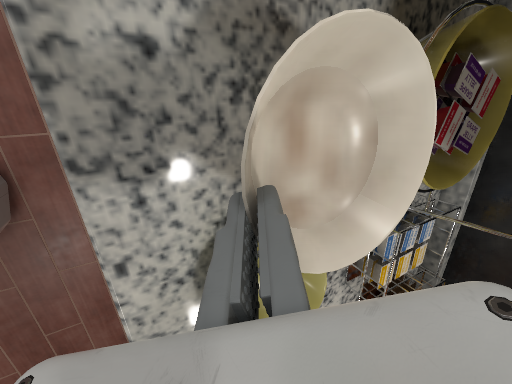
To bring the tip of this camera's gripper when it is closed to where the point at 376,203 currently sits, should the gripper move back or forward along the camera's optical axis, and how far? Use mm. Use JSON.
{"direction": "forward", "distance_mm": 33}

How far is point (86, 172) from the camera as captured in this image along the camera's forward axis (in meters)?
0.180

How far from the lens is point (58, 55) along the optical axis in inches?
5.98

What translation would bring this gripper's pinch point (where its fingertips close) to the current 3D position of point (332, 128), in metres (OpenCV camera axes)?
(0.059, -0.048, 0.023)

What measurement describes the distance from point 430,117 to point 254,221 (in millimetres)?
145

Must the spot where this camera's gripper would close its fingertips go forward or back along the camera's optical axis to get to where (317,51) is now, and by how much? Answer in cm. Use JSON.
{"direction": "back", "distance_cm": 3.0}

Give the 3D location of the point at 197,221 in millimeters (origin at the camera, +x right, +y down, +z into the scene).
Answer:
(-64, 33, 239)

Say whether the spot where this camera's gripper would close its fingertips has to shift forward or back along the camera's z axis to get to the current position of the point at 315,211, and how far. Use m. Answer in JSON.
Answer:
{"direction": "forward", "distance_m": 0.033}

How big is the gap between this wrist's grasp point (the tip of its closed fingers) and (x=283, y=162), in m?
0.031

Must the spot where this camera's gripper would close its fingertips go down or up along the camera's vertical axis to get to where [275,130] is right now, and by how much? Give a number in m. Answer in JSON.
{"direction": "up", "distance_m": 0.041}

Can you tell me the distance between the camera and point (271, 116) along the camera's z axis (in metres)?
0.137

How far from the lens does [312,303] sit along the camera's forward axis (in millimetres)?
283

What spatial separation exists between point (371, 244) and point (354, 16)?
0.474 feet

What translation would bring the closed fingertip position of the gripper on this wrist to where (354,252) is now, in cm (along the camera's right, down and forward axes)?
(7.4, 4.7, 1.7)

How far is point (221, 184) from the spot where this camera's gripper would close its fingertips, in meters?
0.100

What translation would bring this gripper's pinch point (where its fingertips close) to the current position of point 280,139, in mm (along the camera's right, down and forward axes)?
(17, -36, 6)

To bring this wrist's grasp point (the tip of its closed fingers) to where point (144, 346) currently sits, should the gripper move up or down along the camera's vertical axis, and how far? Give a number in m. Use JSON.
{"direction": "down", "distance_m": 0.035}

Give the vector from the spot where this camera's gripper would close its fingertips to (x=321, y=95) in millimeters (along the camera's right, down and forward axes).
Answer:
(46, -67, 7)

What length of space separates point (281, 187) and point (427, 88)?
115 mm

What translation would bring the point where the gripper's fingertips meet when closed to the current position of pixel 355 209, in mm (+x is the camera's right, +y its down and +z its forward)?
(84, 16, 37)
